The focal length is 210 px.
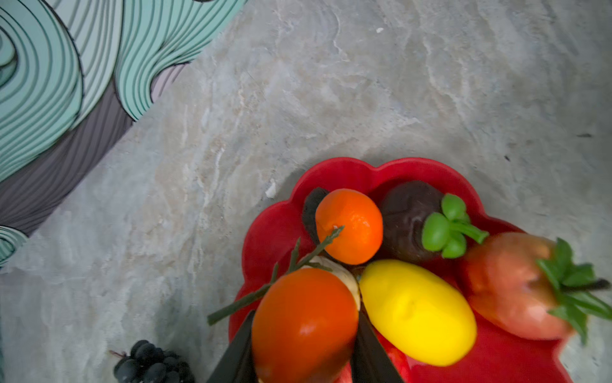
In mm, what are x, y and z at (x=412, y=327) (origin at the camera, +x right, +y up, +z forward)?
(74, -83, 144)

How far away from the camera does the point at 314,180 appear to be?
21.3 cm

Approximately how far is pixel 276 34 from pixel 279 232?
305 millimetres

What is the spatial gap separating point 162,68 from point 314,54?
29.4cm

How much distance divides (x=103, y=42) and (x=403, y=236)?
0.49 metres

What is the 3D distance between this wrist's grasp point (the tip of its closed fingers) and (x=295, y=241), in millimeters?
131

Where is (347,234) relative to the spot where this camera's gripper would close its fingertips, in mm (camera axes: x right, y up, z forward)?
(29, 27, 41)

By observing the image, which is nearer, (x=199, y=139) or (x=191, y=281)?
(x=191, y=281)

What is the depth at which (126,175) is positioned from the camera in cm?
38.7

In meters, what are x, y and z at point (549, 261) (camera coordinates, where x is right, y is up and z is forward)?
(0.137, -0.034, 0.118)

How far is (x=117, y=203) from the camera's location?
14.89 inches

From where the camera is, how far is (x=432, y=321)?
0.465 feet

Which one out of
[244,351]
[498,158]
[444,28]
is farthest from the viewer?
[444,28]

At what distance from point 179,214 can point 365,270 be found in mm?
281

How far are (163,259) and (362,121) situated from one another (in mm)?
332

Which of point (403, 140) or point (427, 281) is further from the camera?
point (403, 140)

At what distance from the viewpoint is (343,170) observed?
8.19 inches

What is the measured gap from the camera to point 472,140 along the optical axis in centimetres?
21.4

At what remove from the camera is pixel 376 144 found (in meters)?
0.24

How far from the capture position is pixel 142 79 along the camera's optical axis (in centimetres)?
39.2

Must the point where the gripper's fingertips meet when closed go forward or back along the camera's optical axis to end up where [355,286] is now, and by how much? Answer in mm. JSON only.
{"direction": "forward", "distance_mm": 75}

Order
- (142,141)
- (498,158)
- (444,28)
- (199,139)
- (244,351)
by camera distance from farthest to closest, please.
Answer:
(142,141) > (199,139) > (444,28) > (498,158) > (244,351)

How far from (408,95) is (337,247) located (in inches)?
7.90

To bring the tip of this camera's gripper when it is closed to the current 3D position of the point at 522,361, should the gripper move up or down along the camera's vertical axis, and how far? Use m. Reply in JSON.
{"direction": "down", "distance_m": 0.057}

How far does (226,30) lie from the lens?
386 millimetres

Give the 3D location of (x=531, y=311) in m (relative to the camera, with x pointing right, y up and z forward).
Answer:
(0.129, -0.061, 0.120)

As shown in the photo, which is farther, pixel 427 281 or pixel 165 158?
pixel 165 158
